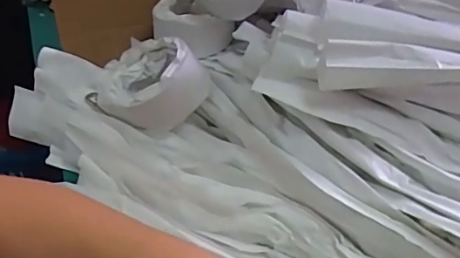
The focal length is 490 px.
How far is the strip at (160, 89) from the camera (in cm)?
50.1
